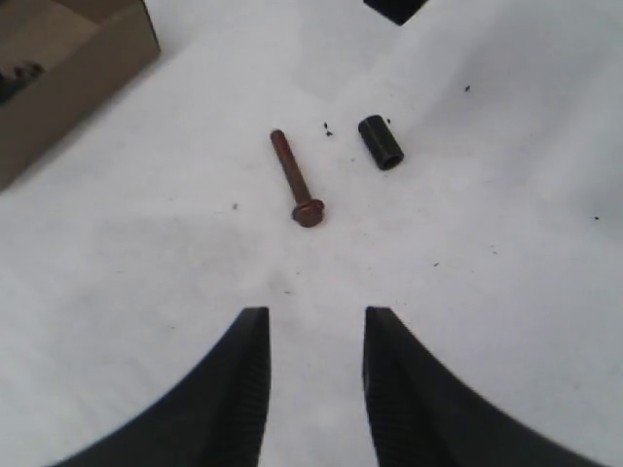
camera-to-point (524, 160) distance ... 30 cm
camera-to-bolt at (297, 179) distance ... 28 cm
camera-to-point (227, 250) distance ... 27 cm
